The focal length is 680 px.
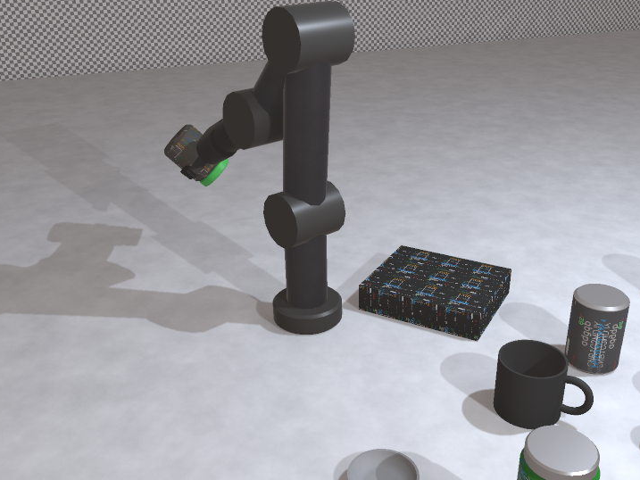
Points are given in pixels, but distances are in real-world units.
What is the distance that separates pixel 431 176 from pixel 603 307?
850 millimetres

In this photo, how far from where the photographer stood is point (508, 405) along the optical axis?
0.866 m

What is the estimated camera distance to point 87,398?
0.941 m

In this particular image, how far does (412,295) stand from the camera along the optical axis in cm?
108.1

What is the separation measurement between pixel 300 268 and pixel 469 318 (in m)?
0.269

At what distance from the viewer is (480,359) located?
100.2 centimetres

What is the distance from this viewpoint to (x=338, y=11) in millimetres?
899

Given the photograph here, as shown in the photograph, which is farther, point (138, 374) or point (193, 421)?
point (138, 374)

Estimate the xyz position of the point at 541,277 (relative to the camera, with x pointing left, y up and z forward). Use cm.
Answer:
(-39.8, -6.8, 122.3)

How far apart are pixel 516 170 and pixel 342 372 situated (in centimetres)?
97.0

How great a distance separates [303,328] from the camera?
1.063 metres

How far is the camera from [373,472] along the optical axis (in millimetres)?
797

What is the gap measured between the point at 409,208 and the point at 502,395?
716mm

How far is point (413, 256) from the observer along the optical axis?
1.207 meters

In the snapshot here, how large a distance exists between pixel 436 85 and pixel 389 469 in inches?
82.69

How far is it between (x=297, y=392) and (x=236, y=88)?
6.352 ft

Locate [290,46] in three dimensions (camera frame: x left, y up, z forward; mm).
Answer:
(38, 248, 876)

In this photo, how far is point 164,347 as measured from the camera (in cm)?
104.9

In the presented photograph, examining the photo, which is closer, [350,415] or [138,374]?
[350,415]

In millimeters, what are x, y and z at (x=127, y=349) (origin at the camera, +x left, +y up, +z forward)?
(294, -167, 1047)
